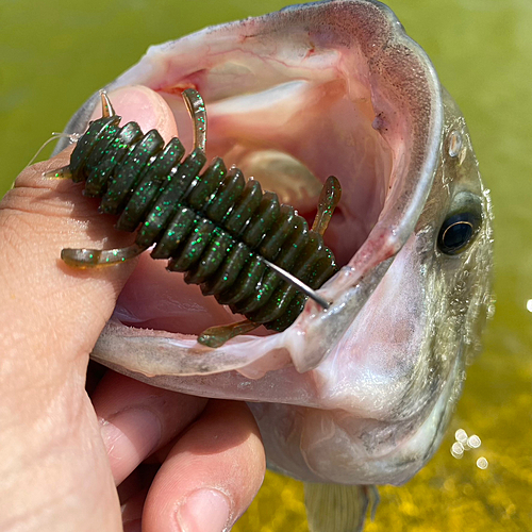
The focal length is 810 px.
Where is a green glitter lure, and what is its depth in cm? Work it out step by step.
Pixel: (203, 220)
Edge pixels: (78, 142), (327, 303)
Size in pixels = sqrt((327 - 78)^2 + (303 - 142)^2) = 297 px
Physical size ≈ 5.6 cm
Depth = focal length * physical size / size in pixels = 810 * 5.6 / 297 = 15.3 cm
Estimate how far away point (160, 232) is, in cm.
15.0
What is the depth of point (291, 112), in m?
0.191
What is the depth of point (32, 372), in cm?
14.7
